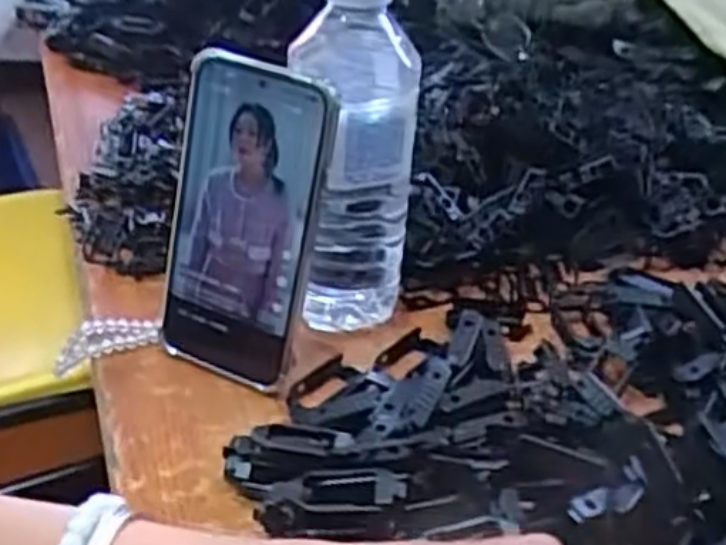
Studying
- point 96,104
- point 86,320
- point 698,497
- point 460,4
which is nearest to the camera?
point 698,497

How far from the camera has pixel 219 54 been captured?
469 millimetres

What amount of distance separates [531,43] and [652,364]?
393 millimetres

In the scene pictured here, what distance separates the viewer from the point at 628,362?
0.519m

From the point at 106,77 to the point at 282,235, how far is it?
0.410 meters

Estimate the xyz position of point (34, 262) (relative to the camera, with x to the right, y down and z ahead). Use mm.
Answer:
(-305, -9, 864)

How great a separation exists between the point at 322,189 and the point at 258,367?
10.4cm

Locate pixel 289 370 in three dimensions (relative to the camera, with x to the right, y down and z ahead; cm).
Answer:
(-3.9, 5.3, 50.1)

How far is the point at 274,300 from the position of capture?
19.16 inches

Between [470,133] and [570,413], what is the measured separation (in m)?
0.256

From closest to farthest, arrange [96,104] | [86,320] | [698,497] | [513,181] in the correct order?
1. [698,497]
2. [86,320]
3. [513,181]
4. [96,104]

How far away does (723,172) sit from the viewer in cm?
67.0

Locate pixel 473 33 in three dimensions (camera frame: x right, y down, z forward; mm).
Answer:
(98, -213, 831)

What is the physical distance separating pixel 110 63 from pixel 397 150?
424mm

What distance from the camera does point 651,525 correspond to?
1.368 feet

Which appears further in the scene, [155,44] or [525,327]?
[155,44]

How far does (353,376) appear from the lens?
0.510 m

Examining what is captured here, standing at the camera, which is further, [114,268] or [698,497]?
[114,268]

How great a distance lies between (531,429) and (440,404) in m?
0.054

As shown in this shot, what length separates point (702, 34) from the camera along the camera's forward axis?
0.755m

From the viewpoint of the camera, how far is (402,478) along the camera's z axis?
0.404m

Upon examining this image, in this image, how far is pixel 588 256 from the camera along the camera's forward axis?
0.621 m

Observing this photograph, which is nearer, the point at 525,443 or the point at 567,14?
the point at 525,443
